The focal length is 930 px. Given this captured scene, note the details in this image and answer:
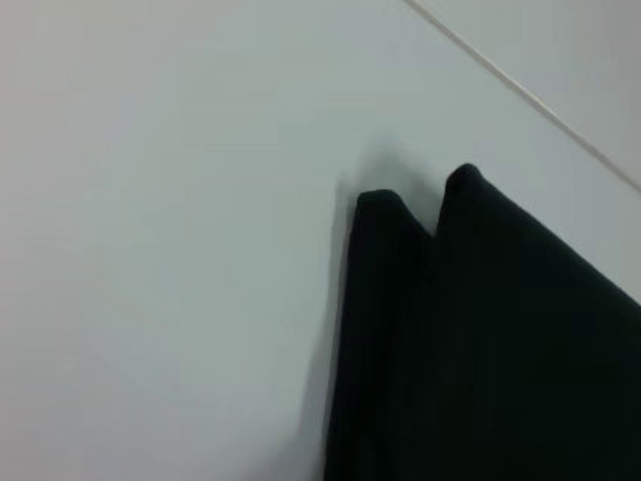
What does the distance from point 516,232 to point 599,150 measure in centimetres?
11.5

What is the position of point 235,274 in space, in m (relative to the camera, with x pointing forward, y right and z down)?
(0.229, -0.021, 0.008)

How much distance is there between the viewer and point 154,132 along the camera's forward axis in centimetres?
23.0

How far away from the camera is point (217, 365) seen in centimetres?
21.3

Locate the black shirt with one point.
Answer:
[536,431]

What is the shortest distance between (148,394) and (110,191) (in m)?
0.049

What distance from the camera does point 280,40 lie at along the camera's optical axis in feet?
0.915

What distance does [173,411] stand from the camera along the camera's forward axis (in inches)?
7.87

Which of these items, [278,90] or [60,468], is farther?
[278,90]

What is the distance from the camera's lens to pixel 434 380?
0.257 meters

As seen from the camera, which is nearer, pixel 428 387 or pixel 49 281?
pixel 49 281

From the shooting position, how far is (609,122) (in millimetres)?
407

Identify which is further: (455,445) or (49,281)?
(455,445)

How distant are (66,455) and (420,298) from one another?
0.124m

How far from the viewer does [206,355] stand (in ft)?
0.697

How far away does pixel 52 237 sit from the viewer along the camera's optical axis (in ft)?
0.646

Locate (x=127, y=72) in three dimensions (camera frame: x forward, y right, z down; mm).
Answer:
(232, -48, -42)

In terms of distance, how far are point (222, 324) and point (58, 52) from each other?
75 mm
